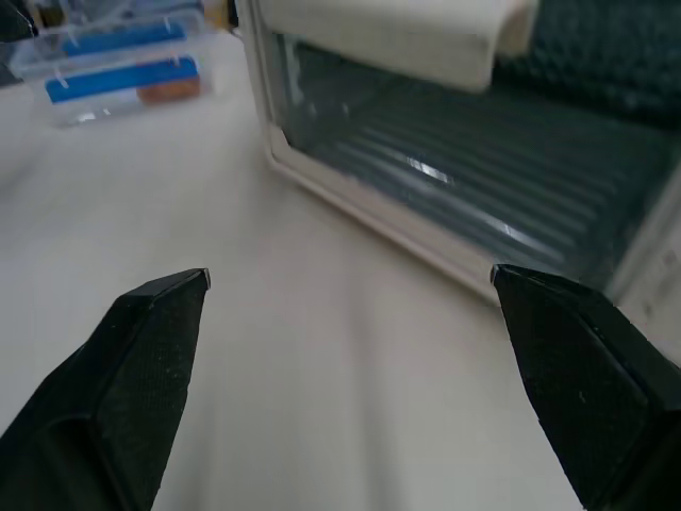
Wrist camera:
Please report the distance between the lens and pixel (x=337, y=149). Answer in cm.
32.0

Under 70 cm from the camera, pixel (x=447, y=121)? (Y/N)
Y.

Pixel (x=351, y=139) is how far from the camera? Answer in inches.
12.8

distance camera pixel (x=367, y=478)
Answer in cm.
19.0

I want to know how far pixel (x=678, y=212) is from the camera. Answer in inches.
5.9

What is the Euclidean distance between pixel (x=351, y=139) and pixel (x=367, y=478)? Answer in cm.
23.4

